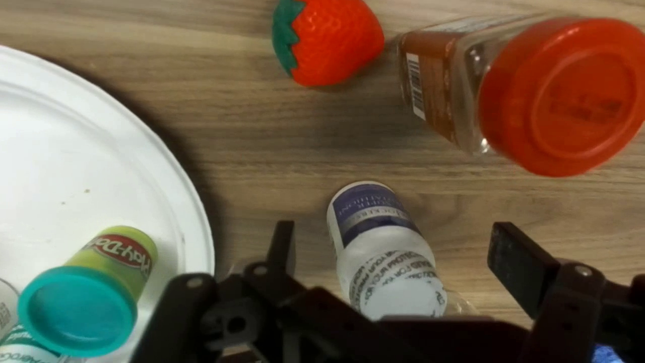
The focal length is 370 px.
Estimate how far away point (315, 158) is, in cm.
21.3
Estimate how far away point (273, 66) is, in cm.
19.1
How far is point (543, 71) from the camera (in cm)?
9.6
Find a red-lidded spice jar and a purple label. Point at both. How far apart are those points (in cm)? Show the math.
Red-lidded spice jar: at (559, 96), depth ≈ 9.8 cm
Purple label: at (375, 214), depth ≈ 18.2 cm
Difference across the image ≈ 5.4 cm
Depth difference = 18.2 − 9.8 = 8.4 cm
Straight-line distance = √(difference across the image² + depth difference²) = √(5.4² + 8.4²) = 10.0 cm
